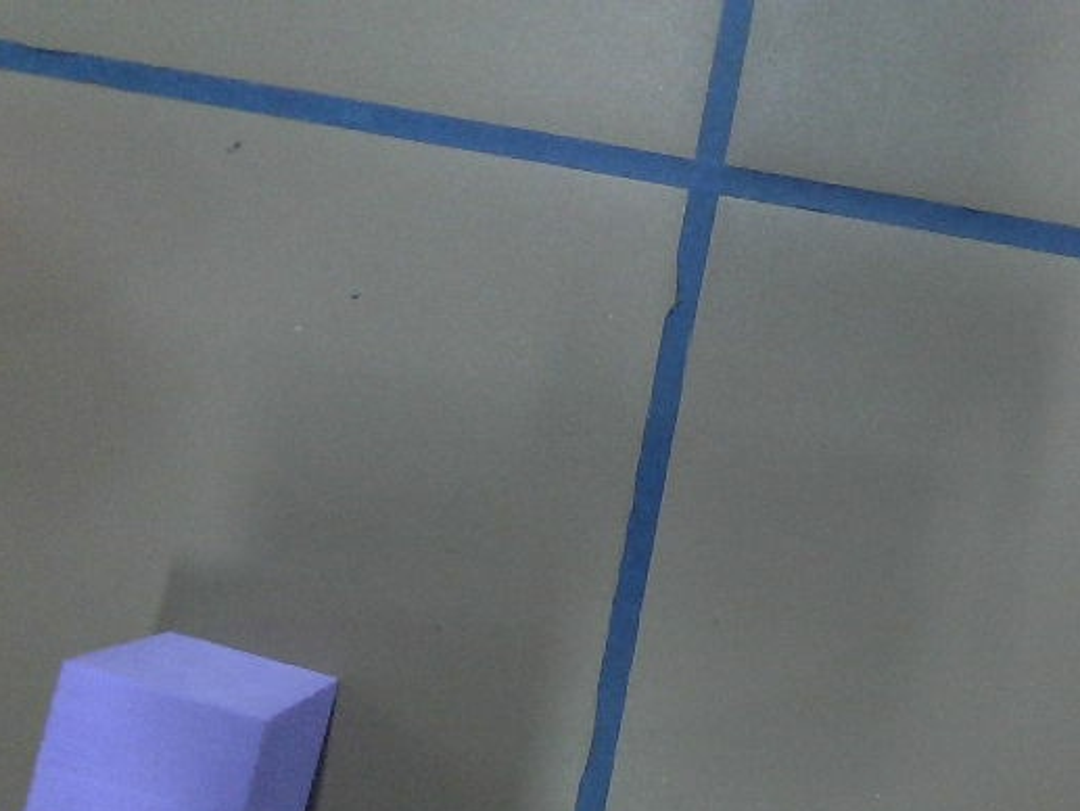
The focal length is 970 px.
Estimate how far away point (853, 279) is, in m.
0.32
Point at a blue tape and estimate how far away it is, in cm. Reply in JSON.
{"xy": [199, 88], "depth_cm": 32.4}
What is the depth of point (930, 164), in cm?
32.0
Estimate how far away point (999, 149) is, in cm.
32.0
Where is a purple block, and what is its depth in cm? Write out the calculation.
Pixel: (182, 743)
Endpoints: (44, 739), (304, 810)
Size in the image = √((304 − 44)² + (810 − 739)²) = 270 px
True size ≈ 8.0 cm
Depth = focal length × true size ÷ size in the image = 970 × 8.0 ÷ 270 = 28.7 cm
